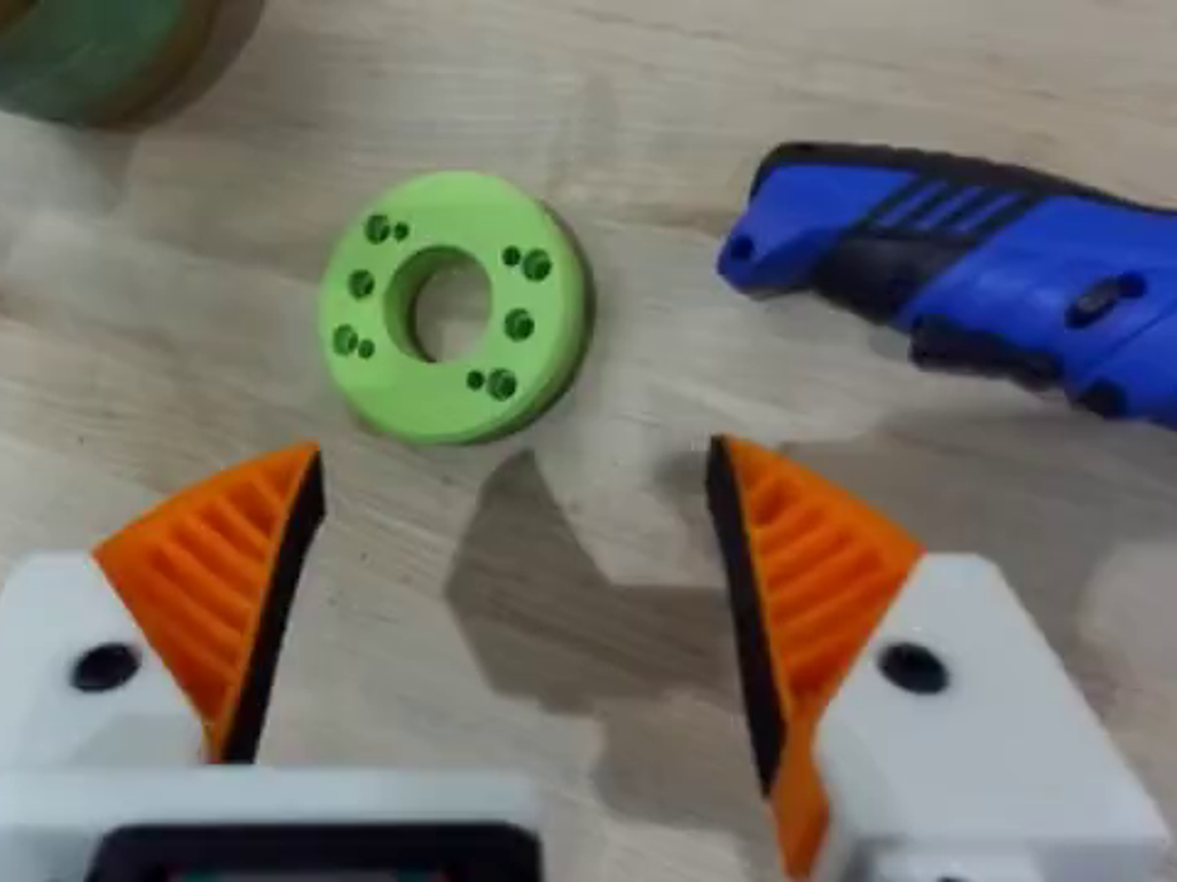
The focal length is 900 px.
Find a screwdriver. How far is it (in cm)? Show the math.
Location: (1018, 258)
Edges: (983, 375), (1040, 172)
Size in the image = √((1040 - 983)² + (375 - 172)²) = 211 px
Real size ≈ 5.2 cm
Distance = focal length × real size / size in the image = 900 × 5.2 / 211 = 22.2 cm
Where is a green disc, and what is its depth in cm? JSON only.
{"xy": [454, 305], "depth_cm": 30.4}
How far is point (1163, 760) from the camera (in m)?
0.230
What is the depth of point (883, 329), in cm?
26.1
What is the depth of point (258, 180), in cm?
33.8
